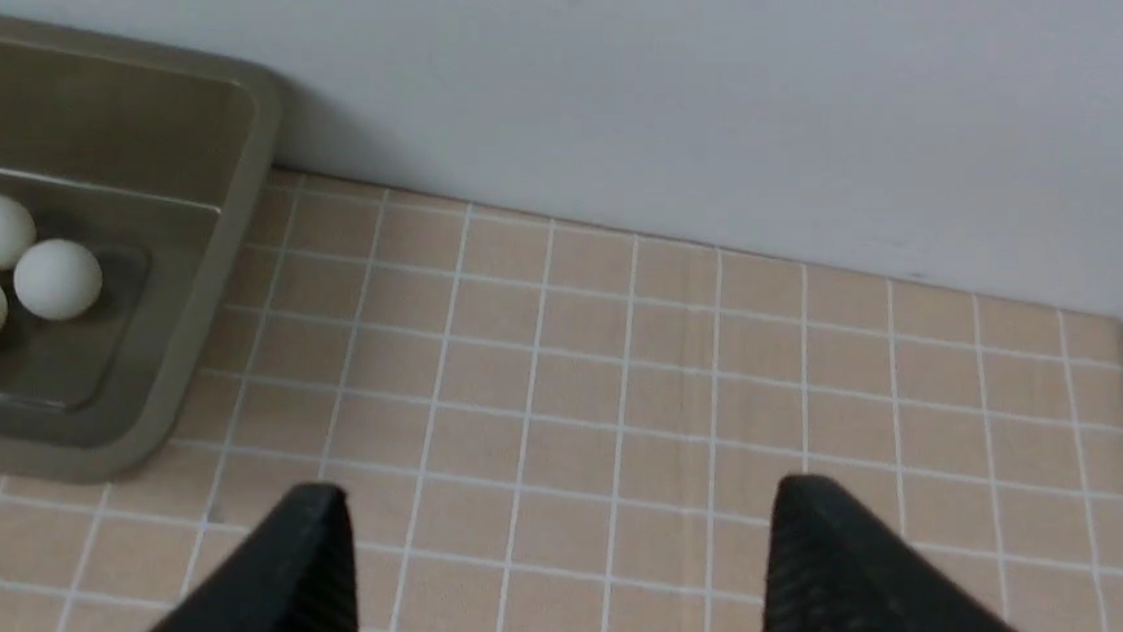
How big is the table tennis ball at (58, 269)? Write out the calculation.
Actual size ≈ 4.0 cm
Endpoints: (58, 239), (58, 319)
Size in the image = 319 - 239 = 80 px
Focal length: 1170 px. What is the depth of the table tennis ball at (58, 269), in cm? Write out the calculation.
Distance = focal length * actual size / size in the image = 1170 * 4.0 / 80 = 58.5 cm
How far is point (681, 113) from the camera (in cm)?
57.6
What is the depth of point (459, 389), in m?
0.599
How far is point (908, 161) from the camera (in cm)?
58.1
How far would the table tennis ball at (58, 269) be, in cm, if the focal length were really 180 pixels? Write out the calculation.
Distance = focal length * actual size / size in the image = 180 * 4.0 / 80 = 9.0 cm
